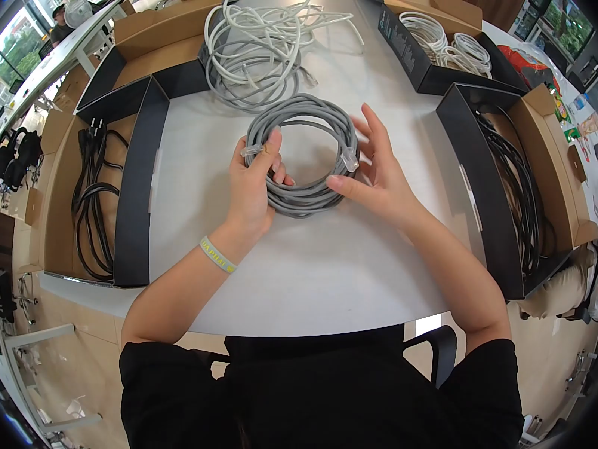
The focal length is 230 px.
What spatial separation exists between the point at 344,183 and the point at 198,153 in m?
0.23

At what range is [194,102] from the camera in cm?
33.6

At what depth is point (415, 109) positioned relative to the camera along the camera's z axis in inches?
12.78

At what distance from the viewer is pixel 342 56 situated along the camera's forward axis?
0.35 metres

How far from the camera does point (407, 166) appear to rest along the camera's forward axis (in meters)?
0.31

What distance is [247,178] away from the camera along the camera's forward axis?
0.22 metres

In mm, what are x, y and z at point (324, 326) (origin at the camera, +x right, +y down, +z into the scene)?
(33, 132, 275)

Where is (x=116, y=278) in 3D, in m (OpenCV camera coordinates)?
(-0.215, 0.069, 0.204)

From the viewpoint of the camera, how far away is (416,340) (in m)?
0.48

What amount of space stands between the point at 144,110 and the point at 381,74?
0.41 meters

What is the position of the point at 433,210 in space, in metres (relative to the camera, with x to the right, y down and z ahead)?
(0.196, -0.018, 0.293)

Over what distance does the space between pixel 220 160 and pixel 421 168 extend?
0.30m

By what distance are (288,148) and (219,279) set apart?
0.651ft

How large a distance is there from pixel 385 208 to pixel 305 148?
15.1cm

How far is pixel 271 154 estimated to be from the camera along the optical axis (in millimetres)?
221

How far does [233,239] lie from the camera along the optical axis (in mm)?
243

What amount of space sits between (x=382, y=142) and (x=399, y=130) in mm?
132

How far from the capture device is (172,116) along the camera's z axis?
32.9 cm
